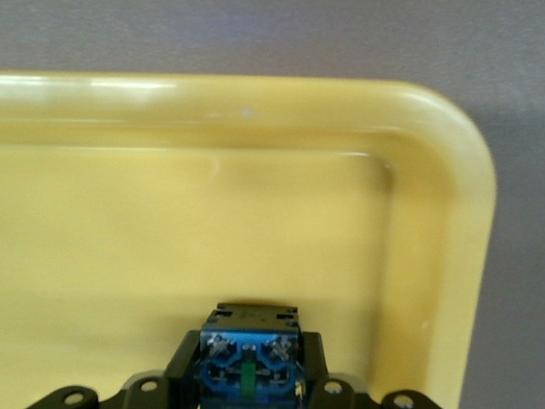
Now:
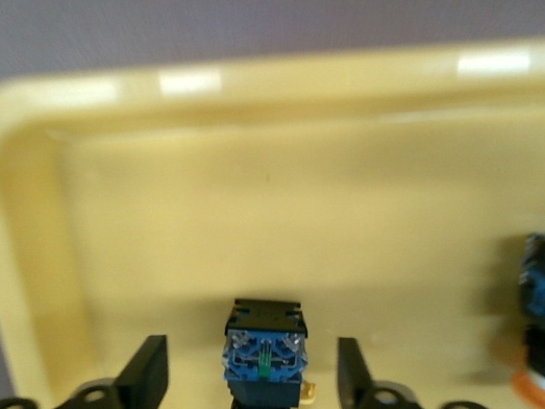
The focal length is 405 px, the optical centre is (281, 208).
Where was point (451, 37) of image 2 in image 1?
[99, 59]
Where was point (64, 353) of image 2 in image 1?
out of view
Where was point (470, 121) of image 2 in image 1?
[132, 160]
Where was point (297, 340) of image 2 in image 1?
moved
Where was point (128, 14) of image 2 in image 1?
out of view
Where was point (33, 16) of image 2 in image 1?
out of view
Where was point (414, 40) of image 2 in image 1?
[54, 59]
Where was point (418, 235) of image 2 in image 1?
[86, 283]
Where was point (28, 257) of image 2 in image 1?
out of view
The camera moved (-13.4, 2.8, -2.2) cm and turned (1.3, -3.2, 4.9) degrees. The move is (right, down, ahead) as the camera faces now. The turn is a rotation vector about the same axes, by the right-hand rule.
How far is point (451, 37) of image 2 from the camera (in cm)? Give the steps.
In image 1: (99, 59)
Lens distortion: small
Without the rotation = (99, 59) rotated by (-1.3, 3.2, -4.9) degrees = (116, 87)
Disparity in x = 116 - 451 = -335 px
Pixels from centre = 116 - 281 = -165 px
Depth = (focal length * move right - pixels from centre * move ahead) / disparity = (405 * (-13.4) - (-165) * (-2.2)) / (-335) = (-5427 - 363) / (-335) = -5790 / (-335) = 17.3 cm
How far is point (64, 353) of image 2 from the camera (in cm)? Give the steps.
In image 1: out of view, so can't triangulate
Depth by eye: about 19.2 cm
